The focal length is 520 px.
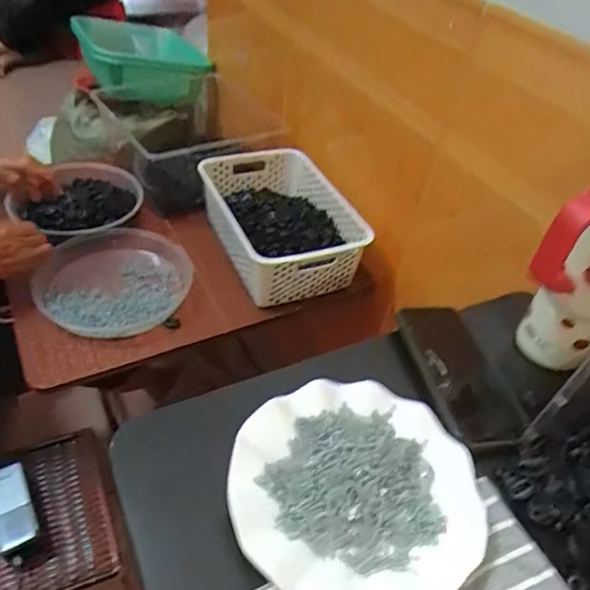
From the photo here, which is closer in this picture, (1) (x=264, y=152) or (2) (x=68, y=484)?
(2) (x=68, y=484)

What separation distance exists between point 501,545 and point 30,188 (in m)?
0.97

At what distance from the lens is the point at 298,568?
360 millimetres

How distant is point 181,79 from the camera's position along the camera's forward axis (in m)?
1.43

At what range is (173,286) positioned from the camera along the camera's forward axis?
34.35 inches

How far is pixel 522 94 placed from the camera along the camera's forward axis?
70.4cm

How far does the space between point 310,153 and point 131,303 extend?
476 millimetres

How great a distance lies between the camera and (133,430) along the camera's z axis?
1.406 feet

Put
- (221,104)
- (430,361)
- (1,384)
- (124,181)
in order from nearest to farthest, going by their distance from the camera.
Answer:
(430,361), (1,384), (124,181), (221,104)

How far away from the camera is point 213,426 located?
448 mm

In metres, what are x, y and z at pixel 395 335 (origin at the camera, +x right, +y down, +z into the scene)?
(0.106, 0.043, 0.554)

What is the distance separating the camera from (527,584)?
0.37m

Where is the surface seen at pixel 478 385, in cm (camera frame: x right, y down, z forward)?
(20.5, 10.1, 58.3)

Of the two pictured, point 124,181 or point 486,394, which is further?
point 124,181

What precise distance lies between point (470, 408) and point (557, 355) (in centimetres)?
11.7

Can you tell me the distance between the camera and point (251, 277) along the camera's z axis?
0.81m

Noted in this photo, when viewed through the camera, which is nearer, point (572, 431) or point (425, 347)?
point (572, 431)

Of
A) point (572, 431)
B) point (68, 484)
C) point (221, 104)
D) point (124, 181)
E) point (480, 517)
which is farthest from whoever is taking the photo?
point (221, 104)

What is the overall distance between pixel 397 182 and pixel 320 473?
93.1 centimetres

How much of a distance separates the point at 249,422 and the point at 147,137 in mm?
1211

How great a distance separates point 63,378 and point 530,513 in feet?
1.91

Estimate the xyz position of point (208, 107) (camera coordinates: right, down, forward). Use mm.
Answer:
(-232, -503, 1400)

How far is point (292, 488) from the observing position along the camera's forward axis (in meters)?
0.40
